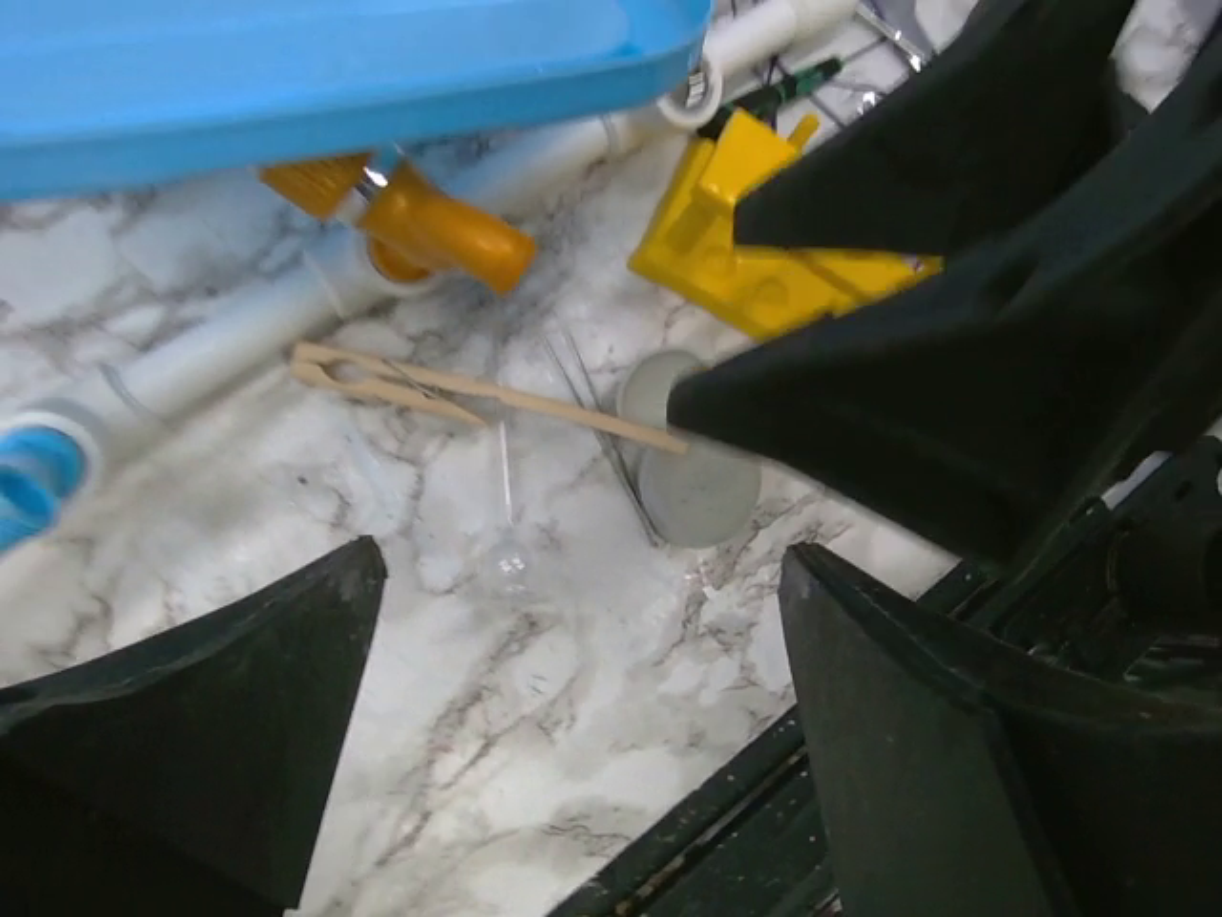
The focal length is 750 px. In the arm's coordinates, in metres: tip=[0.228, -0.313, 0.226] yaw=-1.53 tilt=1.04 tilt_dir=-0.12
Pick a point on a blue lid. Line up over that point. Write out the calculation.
Blue lid: pixel (125, 90)
Going straight down, the gripper lands at: (489, 570)
Offset right in the picture ≈ -0.110 m
Offset up in the picture ≈ 0.122 m
Picture right, in the arm's axes = (cos(yaw), sin(yaw)) = (cos(-1.53), sin(-1.53)) = (0.041, -0.999)
Picture up, in the arm's axes = (-sin(yaw), cos(yaw)) = (0.999, 0.041)
Move = offset right × picture right + offset up × picture up = -0.110 × (0.041, -0.999) + 0.122 × (0.999, 0.041) = (0.117, 0.115) m
Goal = tip + move = (0.228, -0.313) + (0.117, 0.115) = (0.345, -0.198) m
Distance to move = √(0.117² + 0.115²) = 0.164 m
Lined up before the move (within 0.02 m)? 0.164 ≥ 0.02, so no
